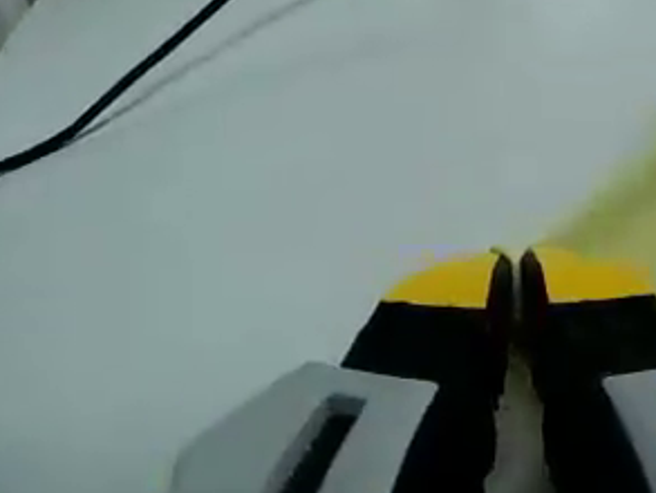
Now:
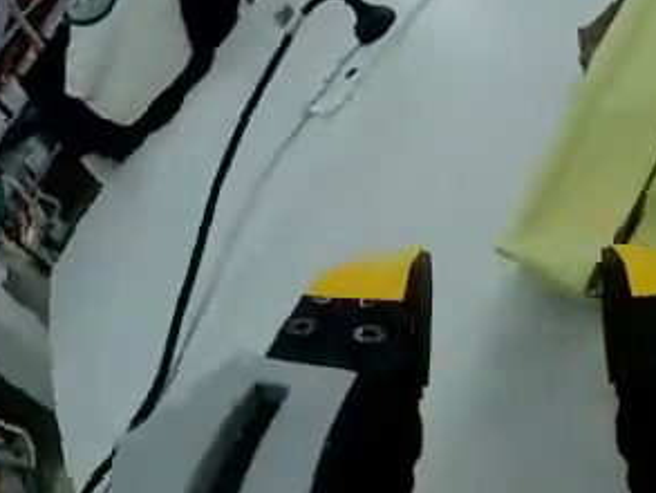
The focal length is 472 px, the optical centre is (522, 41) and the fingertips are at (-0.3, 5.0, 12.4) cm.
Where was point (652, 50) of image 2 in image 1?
out of view
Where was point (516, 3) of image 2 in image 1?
out of view
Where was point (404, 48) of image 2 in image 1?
out of view
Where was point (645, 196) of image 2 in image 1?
out of view
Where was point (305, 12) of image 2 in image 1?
out of view
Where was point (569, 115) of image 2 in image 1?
[654, 150]
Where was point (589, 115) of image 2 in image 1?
out of view
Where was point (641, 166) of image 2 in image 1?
out of view
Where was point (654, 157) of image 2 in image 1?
out of view
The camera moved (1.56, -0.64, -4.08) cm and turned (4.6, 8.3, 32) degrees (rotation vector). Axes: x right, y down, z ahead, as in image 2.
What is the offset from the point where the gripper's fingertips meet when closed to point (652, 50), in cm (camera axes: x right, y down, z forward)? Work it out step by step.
Match in image 1: out of view, so can't triangulate
Depth by eye ~ 19.9 cm
Right of the camera = (x - centre x) * depth / focal length = (652 - 522) * 19.9 / 472 = 5.5 cm
Down from the camera = (y - centre y) * depth / focal length = (50 - 41) * 19.9 / 472 = 0.4 cm
From the fingertips = (right, down, depth) - fingertips = (5.5, 0.4, 19.9) - (-0.3, 5.0, 12.4) = (5.8, -4.6, 7.5) cm
Between the fingers? no
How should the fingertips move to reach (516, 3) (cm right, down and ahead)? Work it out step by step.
Match in image 1: out of view, so can't triangulate
Depth by eye ~ 31.2 cm
Right of the camera = (x - centre x) * depth / focal length = (516 - 522) * 31.2 / 472 = -0.4 cm
Down from the camera = (y - centre y) * depth / focal length = (3 - 41) * 31.2 / 472 = -2.5 cm
From the fingertips = (right, down, depth) - fingertips = (-0.4, -2.5, 31.2) - (-0.3, 5.0, 12.4) = (-0.1, -7.5, 18.8) cm
Between the fingers? no
